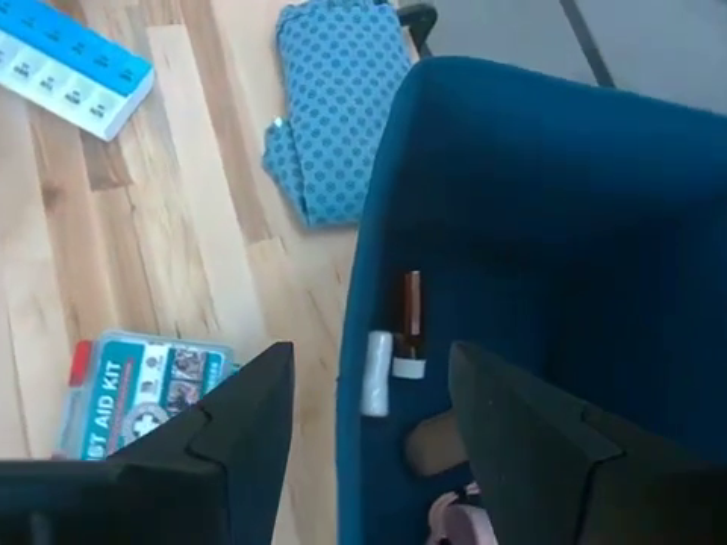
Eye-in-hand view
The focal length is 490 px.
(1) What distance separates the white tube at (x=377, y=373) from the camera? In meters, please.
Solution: About 0.459m.
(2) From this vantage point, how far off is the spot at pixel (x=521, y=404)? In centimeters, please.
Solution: About 7.6cm.
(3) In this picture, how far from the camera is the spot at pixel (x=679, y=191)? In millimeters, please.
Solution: Approximately 386mm.
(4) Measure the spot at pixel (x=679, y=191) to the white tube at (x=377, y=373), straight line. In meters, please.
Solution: I get 0.281m.
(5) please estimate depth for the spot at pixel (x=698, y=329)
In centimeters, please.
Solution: 37.8cm.
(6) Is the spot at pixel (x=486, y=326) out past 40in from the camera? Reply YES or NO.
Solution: NO
